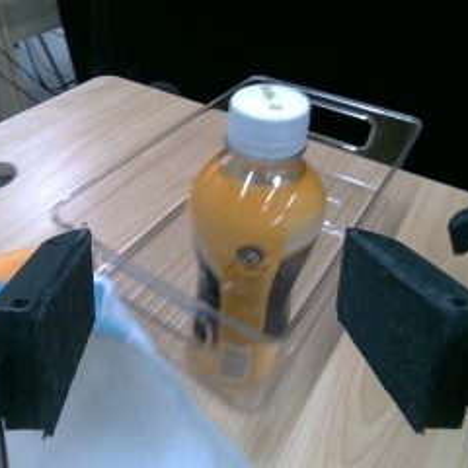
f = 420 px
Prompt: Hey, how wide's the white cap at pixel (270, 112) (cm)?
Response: ~2.9 cm

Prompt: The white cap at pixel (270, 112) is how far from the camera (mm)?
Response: ~152 mm

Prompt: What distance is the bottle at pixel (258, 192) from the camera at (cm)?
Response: ~16.8 cm

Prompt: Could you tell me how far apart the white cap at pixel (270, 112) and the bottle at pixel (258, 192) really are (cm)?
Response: ~3.2 cm

